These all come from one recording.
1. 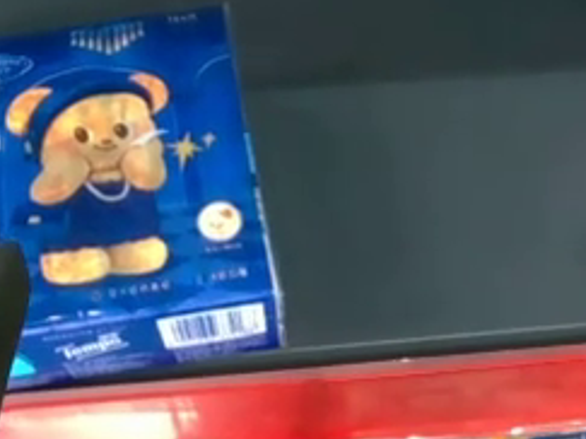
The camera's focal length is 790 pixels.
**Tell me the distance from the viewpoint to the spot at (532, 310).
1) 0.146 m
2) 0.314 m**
2) 0.314 m

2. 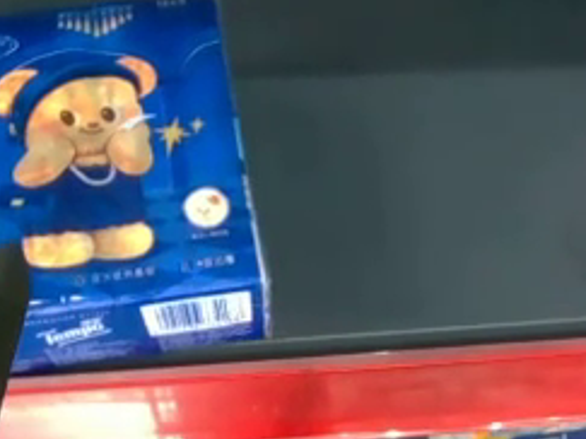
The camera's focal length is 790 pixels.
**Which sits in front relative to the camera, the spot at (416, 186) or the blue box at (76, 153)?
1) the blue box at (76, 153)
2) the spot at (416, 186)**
1) the blue box at (76, 153)

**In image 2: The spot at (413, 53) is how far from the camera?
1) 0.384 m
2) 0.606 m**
1) 0.384 m

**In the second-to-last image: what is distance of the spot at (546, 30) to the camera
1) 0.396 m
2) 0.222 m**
1) 0.396 m

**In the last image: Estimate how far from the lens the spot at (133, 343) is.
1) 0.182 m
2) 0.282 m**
2) 0.282 m

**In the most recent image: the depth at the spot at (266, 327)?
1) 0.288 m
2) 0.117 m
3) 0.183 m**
1) 0.288 m

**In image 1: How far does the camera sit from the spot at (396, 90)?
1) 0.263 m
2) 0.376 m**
2) 0.376 m

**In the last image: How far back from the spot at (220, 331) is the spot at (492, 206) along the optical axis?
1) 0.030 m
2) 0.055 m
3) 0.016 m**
2) 0.055 m

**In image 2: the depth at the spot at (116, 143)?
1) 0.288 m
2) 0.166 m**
1) 0.288 m

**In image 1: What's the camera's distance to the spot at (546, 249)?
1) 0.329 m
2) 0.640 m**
1) 0.329 m

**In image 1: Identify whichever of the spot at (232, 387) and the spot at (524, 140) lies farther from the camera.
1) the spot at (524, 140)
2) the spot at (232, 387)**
1) the spot at (524, 140)

